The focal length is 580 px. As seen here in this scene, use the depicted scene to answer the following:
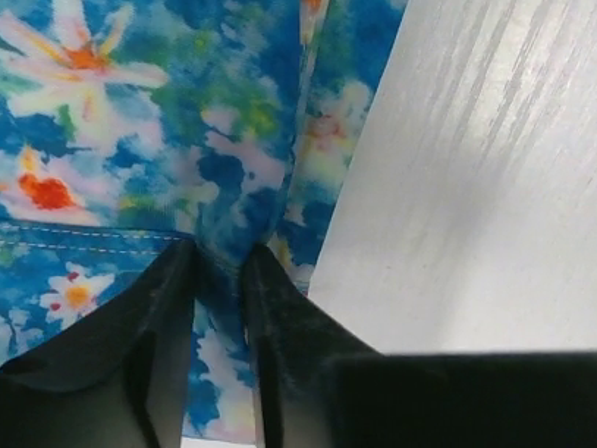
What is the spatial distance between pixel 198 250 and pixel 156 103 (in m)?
0.04

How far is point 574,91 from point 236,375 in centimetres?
10.9

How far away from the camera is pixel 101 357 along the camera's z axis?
0.07 metres

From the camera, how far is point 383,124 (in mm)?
131

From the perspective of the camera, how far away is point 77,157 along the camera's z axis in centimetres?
12.3

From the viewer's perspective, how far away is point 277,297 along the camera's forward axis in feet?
0.34

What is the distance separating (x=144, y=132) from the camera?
0.12 meters

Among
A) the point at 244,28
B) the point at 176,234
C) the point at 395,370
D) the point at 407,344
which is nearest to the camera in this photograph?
the point at 395,370

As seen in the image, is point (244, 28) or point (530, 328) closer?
point (244, 28)

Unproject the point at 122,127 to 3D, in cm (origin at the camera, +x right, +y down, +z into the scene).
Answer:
(-3.8, -2.1, 12.0)

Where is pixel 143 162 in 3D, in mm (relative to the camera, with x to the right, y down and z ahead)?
(-35, -14, 124)

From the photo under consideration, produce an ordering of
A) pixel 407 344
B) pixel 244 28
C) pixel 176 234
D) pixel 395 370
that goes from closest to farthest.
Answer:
pixel 395 370
pixel 244 28
pixel 176 234
pixel 407 344

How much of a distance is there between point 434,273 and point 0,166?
108mm

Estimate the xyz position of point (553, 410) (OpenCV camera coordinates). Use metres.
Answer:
(0.014, 0.010, 0.034)

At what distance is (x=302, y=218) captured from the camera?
13.9 centimetres

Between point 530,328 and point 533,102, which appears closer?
point 533,102

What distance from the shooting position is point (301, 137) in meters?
0.13

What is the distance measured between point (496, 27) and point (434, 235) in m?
0.05

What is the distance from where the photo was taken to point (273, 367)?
2.99 inches

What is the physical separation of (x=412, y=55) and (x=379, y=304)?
0.220 ft

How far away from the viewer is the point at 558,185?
0.14m

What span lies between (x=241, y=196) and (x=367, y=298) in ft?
0.16
